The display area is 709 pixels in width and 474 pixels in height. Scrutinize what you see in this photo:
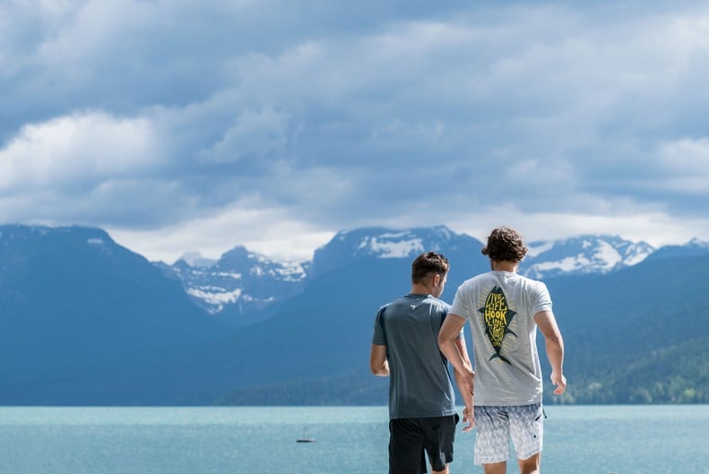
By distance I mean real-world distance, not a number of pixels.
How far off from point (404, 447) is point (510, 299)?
165cm

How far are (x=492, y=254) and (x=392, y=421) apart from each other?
1.75m

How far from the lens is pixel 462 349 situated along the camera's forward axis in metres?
9.88

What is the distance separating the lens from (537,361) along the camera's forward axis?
9782mm

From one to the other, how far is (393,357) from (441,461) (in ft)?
3.33

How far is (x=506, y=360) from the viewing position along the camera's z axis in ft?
31.7

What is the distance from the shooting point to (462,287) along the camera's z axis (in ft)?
32.4

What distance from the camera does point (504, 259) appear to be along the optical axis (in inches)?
383

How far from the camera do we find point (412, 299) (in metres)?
10.1

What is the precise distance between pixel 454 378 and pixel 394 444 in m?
0.91

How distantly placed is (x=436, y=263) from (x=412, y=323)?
1.87 ft

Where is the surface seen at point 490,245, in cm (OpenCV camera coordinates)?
(118, 8, 987)

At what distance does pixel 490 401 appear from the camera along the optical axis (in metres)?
9.71

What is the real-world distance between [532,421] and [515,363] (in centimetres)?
52

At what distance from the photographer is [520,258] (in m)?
9.70

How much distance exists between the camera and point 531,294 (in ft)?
31.4

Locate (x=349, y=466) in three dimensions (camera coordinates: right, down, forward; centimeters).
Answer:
(-29, 1260, 6243)

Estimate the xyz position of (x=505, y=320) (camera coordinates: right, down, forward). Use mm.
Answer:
(1275, 707, 9602)
